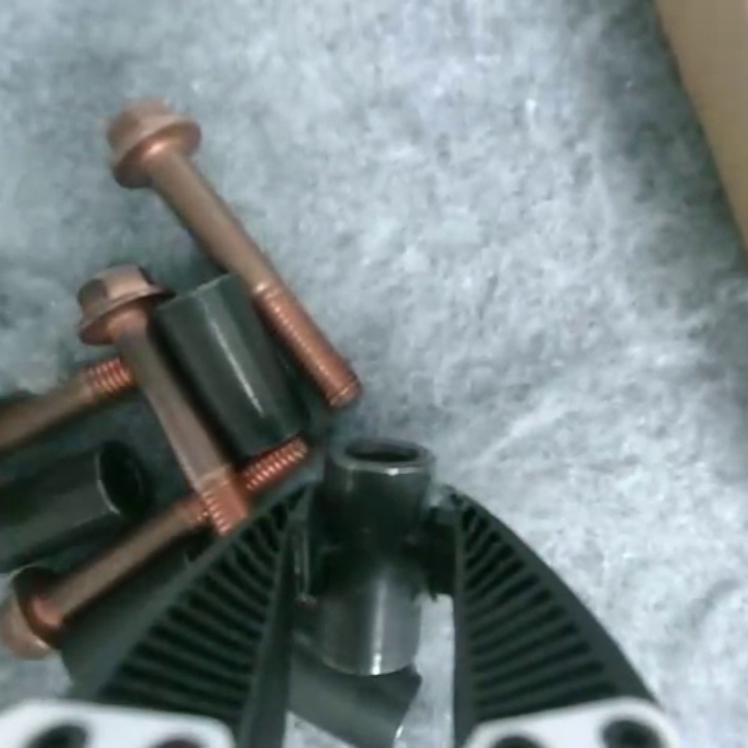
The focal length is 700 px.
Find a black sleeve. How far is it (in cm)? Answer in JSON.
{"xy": [231, 382], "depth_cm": 13.4}
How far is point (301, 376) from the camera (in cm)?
14.5
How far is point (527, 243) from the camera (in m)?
0.147
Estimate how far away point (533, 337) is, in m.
0.146
